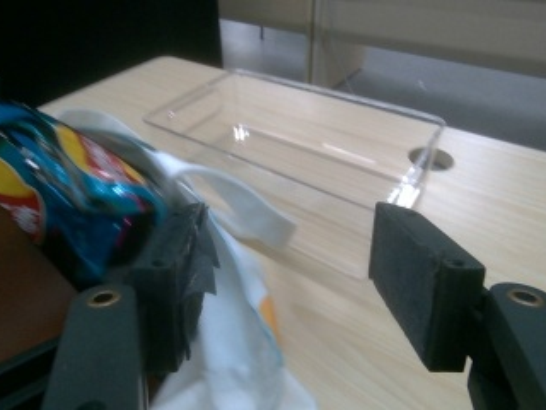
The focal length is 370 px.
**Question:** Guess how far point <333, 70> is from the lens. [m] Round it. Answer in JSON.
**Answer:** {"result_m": 1.9}

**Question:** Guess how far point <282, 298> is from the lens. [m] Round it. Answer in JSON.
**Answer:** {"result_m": 0.3}

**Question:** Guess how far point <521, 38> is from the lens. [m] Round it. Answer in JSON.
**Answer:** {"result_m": 1.3}

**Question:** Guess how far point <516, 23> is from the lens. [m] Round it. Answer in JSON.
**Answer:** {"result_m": 1.3}

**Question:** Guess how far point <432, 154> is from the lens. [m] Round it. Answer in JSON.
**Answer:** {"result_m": 0.4}

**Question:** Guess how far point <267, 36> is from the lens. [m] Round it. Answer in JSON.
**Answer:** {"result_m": 2.6}

